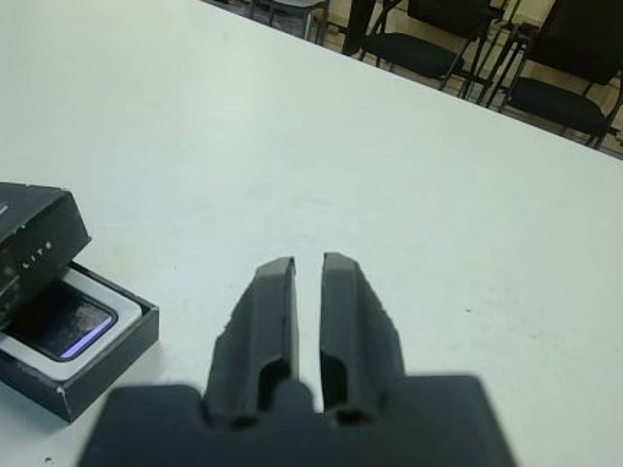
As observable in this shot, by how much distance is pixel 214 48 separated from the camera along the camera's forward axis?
0.553 m

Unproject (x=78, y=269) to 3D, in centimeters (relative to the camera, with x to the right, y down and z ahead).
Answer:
(-9.5, 1.5, 17.3)

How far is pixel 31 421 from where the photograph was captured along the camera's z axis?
0.456 feet

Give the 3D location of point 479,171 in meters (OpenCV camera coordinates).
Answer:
(0.157, -0.057, 0.414)

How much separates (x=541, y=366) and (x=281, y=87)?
0.385m

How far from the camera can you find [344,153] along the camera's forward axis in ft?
1.240

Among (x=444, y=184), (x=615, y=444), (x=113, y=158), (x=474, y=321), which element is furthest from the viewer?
(x=444, y=184)

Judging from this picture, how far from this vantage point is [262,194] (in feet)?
0.972

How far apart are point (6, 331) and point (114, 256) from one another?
73 mm

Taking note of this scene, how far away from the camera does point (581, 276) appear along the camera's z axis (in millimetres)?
296

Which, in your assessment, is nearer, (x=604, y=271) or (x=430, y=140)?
(x=604, y=271)

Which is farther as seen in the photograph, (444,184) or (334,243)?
(444,184)

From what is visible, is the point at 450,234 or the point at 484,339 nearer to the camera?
the point at 484,339

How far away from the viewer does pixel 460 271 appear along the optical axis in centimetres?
26.9

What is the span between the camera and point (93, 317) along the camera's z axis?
6.14 inches

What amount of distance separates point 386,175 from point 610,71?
2.124m

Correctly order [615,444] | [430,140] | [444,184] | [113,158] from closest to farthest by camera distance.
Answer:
[615,444] → [113,158] → [444,184] → [430,140]

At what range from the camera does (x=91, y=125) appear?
0.324 metres

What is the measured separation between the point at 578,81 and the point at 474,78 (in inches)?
18.24

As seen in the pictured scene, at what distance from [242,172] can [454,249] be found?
0.158 m

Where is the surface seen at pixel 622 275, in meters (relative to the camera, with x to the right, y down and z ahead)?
(0.225, 0.030, 0.310)

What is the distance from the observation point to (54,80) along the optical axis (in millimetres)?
376

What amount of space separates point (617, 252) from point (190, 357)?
336mm
